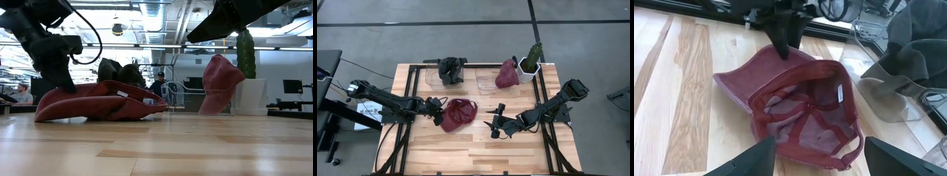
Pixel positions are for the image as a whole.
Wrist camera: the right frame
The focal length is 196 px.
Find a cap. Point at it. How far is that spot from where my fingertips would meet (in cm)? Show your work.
Where the fingertips would meet: at (820, 142), depth: about 10.9 cm
Cap: at (801, 114), depth: about 33.7 cm
Forward = object depth - fingertip depth = 33.7 - 10.9 = 22.8 cm
Right of the fingertips: about -1.1 cm
Down from the fingertips: about -0.9 cm
Straight-line distance = sqrt(forward^2 + right^2 + down^2) = sqrt(22.8^2 + (-1.1)^2 + (-0.9)^2) = 22.8 cm
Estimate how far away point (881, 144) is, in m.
0.09
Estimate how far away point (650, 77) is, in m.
0.30
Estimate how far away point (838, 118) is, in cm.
33.3
